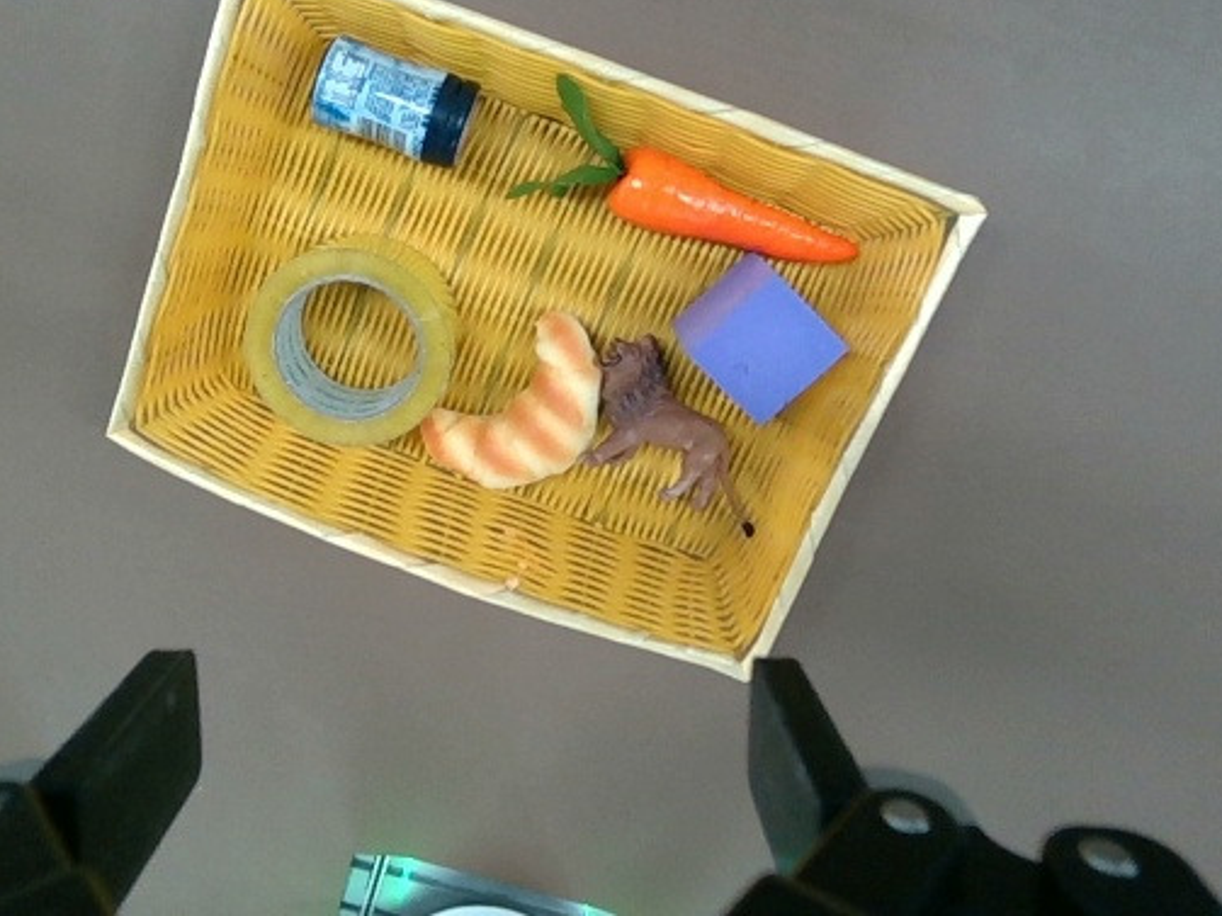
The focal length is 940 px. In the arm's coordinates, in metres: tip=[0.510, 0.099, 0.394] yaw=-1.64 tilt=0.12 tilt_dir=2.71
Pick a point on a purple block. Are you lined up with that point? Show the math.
Purple block: pixel (759, 338)
Where the gripper would land: (547, 290)
Offset right in the picture ~ 0.110 m
Offset up in the picture ~ -0.014 m
Picture right, in the arm's axes = (cos(yaw), sin(yaw)) = (cos(-1.64), sin(-1.64)) = (-0.069, -0.998)
Picture up, in the arm's axes = (-sin(yaw), cos(yaw)) = (0.998, -0.069)
Move = offset right * picture right + offset up * picture up = 0.110 * (-0.069, -0.998) + (-0.014) * (0.998, -0.069) = (-0.022, -0.109) m
Target = tip + move = (0.510, 0.099) + (-0.022, -0.109) = (0.488, -0.010) m
Distance to move = sqrt((-0.022)**2 + (-0.109)**2) = 0.111 m
Lined up (within 0.02 m)? 0.111 >= 0.02, so no
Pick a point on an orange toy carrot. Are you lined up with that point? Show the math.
Orange toy carrot: pixel (662, 193)
Where the gripper would land: (547, 290)
Offset right in the picture ~ 0.062 m
Offset up in the picture ~ 0.058 m
Picture right, in the arm's axes = (cos(yaw), sin(yaw)) = (cos(-1.64), sin(-1.64)) = (-0.069, -0.998)
Picture up, in the arm's axes = (-sin(yaw), cos(yaw)) = (0.998, -0.069)
Move = offset right * picture right + offset up * picture up = 0.062 * (-0.069, -0.998) + 0.058 * (0.998, -0.069) = (0.054, -0.066) m
Target = tip + move = (0.510, 0.099) + (0.054, -0.066) = (0.564, 0.033) m
Distance to move = sqrt(0.054**2 + (-0.066)**2) = 0.085 m
Lined up (within 0.02 m)? 0.085 >= 0.02, so no
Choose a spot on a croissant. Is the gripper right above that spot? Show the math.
Croissant: pixel (525, 443)
Where the gripper would land: (547, 290)
Offset right in the picture ~ -0.011 m
Offset up in the picture ~ -0.081 m
Picture right, in the arm's axes = (cos(yaw), sin(yaw)) = (cos(-1.64), sin(-1.64)) = (-0.069, -0.998)
Picture up, in the arm's axes = (-sin(yaw), cos(yaw)) = (0.998, -0.069)
Move = offset right * picture right + offset up * picture up = -0.011 * (-0.069, -0.998) + (-0.081) * (0.998, -0.069) = (-0.080, 0.017) m
Target = tip + move = (0.510, 0.099) + (-0.080, 0.017) = (0.430, 0.116) m
Distance to move = sqrt((-0.080)**2 + 0.017**2) = 0.082 m
Lined up (within 0.02 m)? 0.082 >= 0.02, so no
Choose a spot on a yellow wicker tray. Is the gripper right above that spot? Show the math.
Yellow wicker tray: pixel (584, 550)
Where the gripper would land: (547, 290)
Offset right in the picture ~ 0.021 m
Offset up in the picture ~ -0.153 m
Picture right, in the arm's axes = (cos(yaw), sin(yaw)) = (cos(-1.64), sin(-1.64)) = (-0.069, -0.998)
Picture up, in the arm's axes = (-sin(yaw), cos(yaw)) = (0.998, -0.069)
Move = offset right * picture right + offset up * picture up = 0.021 * (-0.069, -0.998) + (-0.153) * (0.998, -0.069) = (-0.154, -0.010) m
Target = tip + move = (0.510, 0.099) + (-0.154, -0.010) = (0.356, 0.089) m
Distance to move = sqrt((-0.154)**2 + (-0.010)**2) = 0.154 m
Lined up (within 0.02 m)? 0.154 >= 0.02, so no
